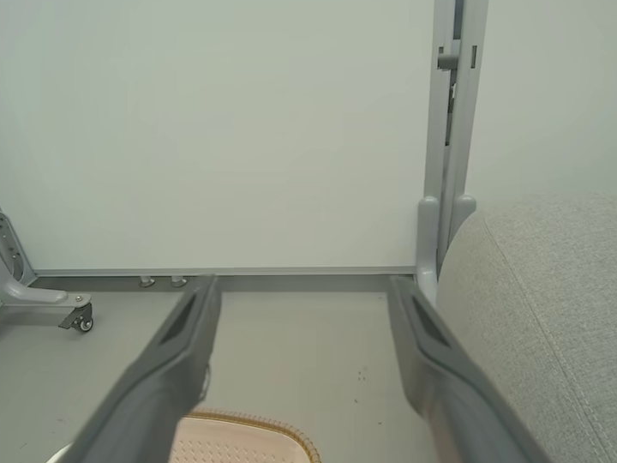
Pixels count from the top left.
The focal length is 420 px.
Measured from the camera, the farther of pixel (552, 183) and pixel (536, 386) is pixel (552, 183).
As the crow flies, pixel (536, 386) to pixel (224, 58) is 27.2 inches.
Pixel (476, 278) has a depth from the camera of 18.4 inches.
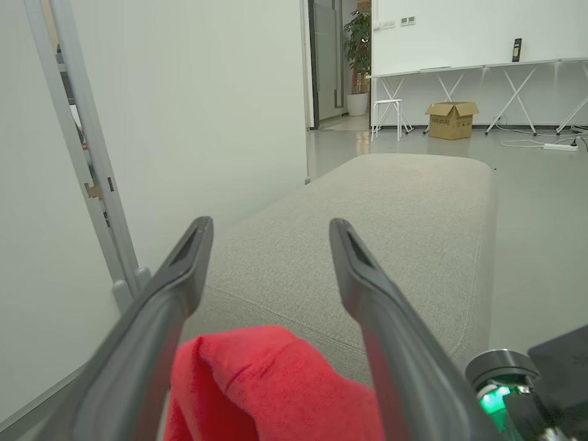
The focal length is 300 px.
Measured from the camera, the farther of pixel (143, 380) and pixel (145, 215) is pixel (145, 215).
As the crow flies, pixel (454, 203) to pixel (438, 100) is 122.9 inches.
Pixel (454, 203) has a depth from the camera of 29.8 inches.
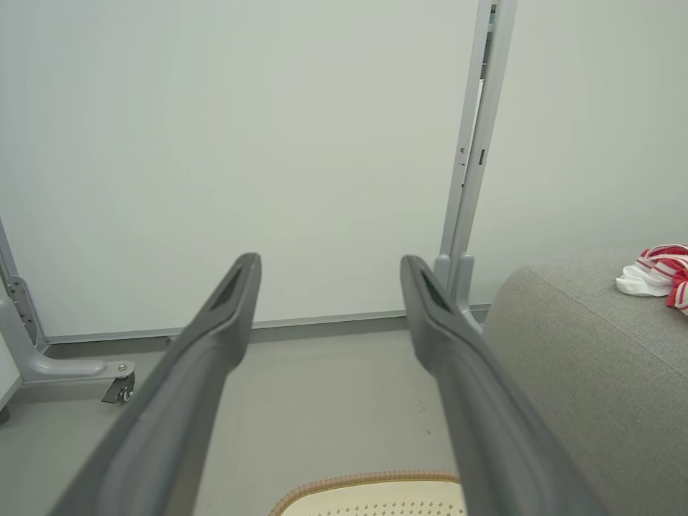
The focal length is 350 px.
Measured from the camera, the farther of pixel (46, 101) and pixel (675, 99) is pixel (675, 99).
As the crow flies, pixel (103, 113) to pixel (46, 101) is 3.8 inches.
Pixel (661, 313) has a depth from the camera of 18.9 inches.
